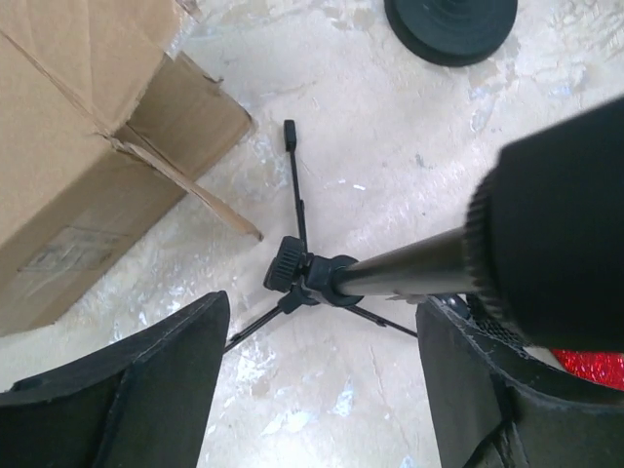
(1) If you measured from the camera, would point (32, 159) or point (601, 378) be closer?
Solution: Point (32, 159)
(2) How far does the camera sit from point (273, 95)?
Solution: ~12.8 inches
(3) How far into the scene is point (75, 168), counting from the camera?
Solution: ~7.2 inches
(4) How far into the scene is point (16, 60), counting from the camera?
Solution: ~7.2 inches
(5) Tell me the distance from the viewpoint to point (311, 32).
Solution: ~13.0 inches
